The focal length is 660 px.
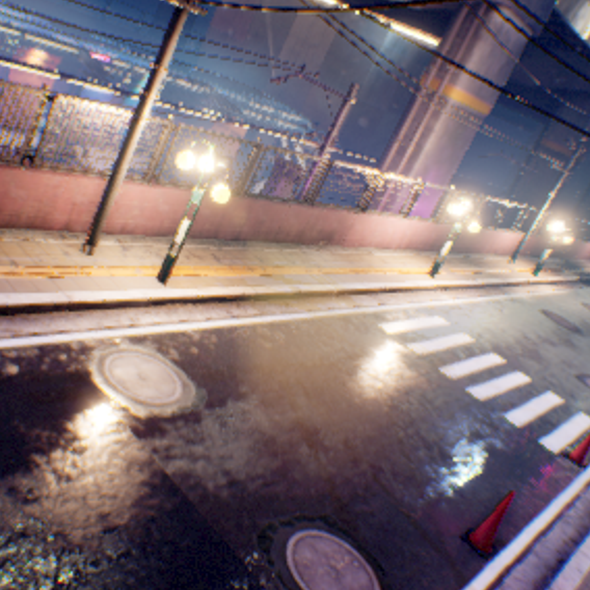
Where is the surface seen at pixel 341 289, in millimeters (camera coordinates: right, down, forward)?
(976, -186, 14733)

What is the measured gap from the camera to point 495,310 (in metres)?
20.2

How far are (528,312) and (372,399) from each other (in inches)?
496

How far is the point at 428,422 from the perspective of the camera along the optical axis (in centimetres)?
1125

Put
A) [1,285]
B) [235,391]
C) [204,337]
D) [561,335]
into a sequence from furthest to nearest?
[561,335]
[204,337]
[235,391]
[1,285]

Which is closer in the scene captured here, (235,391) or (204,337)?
(235,391)

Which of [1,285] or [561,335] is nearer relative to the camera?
[1,285]

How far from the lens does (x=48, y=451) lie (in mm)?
6597

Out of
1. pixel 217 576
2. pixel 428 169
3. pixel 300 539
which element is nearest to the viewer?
pixel 217 576

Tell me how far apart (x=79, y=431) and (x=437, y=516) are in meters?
4.65

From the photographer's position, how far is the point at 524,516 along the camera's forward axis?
9973mm

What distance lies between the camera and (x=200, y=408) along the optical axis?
851cm

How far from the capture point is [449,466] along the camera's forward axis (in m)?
10.3

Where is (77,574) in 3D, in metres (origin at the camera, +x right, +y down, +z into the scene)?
(-1.80, 2.25, 5.58)

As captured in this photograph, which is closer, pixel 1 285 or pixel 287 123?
pixel 1 285

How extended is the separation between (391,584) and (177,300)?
526 cm

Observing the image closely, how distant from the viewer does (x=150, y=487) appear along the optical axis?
686 centimetres

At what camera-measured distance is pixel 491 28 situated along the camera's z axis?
20763mm

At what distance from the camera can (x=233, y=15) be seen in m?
38.9

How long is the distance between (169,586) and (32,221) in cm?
632

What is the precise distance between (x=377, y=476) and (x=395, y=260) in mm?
10988

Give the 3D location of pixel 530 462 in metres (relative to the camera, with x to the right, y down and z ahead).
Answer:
(3.87, 2.70, 11.72)

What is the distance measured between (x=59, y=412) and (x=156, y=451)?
3.74 ft
